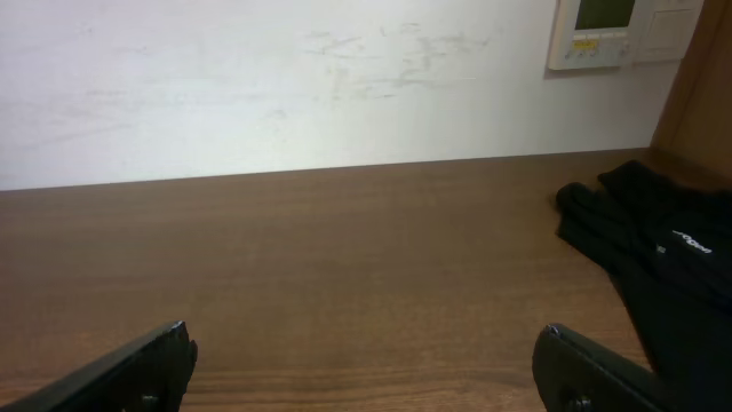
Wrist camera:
(1) Sideways move to line up with the small white logo seen at x=692, y=242, please.
A: right by 0.330 m
B: left by 0.330 m
Solution: A
(2) With respect to the gripper, is the fabric seen at x=649, y=227 located on the left or on the right?
A: right
B: left
Solution: A
(3) Along the approach direction, how far is the small white logo seen at x=692, y=242 past the fingertips?
A: 0.166 m
B: 0.252 m
C: 0.381 m
D: 0.578 m
Solution: B
(4) Guess how far the fabric seen at x=649, y=227 is from the lens.
A: 0.230 m
B: 0.407 m
Solution: B
